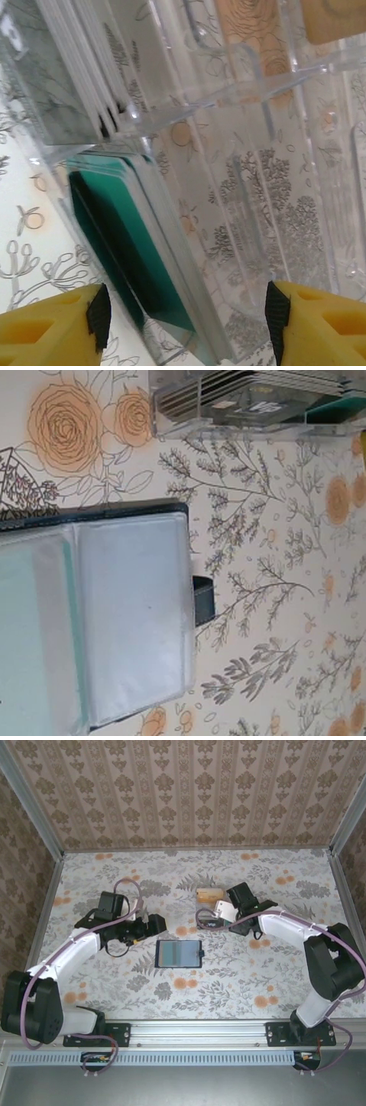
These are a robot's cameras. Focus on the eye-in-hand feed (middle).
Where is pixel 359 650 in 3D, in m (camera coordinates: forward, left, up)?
(0.458, -0.153, -0.085)

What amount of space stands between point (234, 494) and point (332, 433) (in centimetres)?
12.5

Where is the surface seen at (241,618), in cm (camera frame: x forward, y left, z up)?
(32.2, -3.6, -4.1)

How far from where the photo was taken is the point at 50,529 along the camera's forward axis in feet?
0.65

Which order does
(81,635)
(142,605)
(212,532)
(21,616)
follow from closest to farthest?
(21,616), (81,635), (142,605), (212,532)

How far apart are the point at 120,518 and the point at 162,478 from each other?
4.2 centimetres

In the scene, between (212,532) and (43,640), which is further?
(212,532)

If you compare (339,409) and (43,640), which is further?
(339,409)

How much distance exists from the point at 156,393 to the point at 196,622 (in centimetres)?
12.0

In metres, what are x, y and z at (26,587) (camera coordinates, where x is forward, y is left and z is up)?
(0.191, 0.063, -0.014)

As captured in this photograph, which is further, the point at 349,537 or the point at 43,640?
the point at 349,537

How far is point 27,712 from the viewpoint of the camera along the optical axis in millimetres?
196

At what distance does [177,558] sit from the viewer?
9.94 inches

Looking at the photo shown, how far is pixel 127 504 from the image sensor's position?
24.2cm

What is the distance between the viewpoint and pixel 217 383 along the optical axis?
22.4 centimetres

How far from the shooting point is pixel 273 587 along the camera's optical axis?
34.7cm

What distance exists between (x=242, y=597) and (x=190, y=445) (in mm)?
105

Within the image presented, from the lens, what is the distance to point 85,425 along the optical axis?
219 millimetres

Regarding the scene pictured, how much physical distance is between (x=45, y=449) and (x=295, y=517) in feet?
0.69

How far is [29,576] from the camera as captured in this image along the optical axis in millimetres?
192

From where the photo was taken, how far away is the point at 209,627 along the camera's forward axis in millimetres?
299

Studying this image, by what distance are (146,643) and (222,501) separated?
0.332 ft

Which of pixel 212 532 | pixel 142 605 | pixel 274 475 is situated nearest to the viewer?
pixel 142 605
